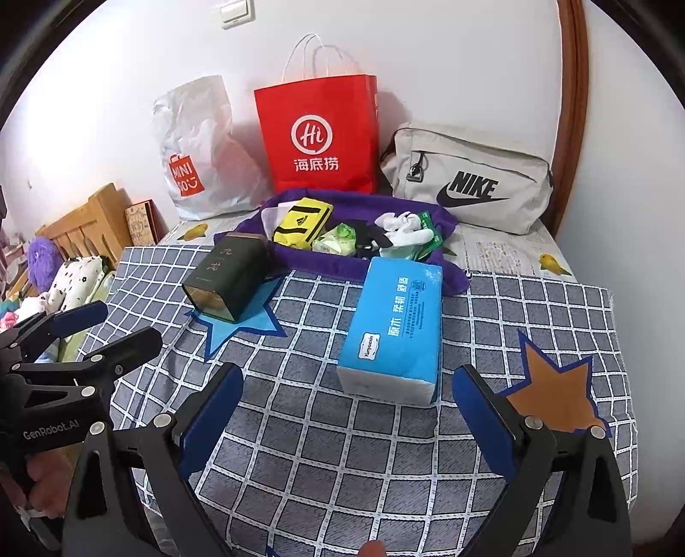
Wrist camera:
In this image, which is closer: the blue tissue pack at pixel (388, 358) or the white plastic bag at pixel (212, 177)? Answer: blue tissue pack
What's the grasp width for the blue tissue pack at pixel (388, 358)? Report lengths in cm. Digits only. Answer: 8.7
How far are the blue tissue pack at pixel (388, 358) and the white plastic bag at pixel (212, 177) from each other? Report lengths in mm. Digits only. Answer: 489
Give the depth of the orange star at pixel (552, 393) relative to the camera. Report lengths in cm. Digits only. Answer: 22.0
